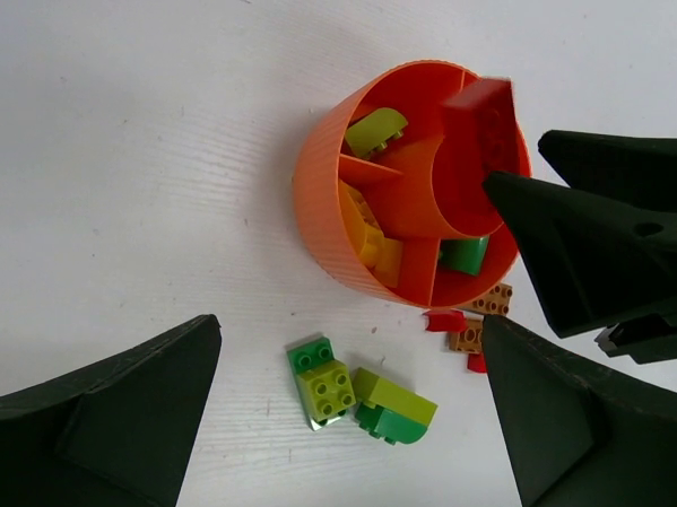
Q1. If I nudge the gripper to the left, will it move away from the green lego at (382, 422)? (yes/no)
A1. Yes.

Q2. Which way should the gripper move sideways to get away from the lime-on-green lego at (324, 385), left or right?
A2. Right.

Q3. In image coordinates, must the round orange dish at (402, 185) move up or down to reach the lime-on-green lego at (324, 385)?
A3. Down.

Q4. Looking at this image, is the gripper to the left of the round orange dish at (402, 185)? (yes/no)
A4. Yes.

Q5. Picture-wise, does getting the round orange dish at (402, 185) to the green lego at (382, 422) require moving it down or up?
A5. Down.

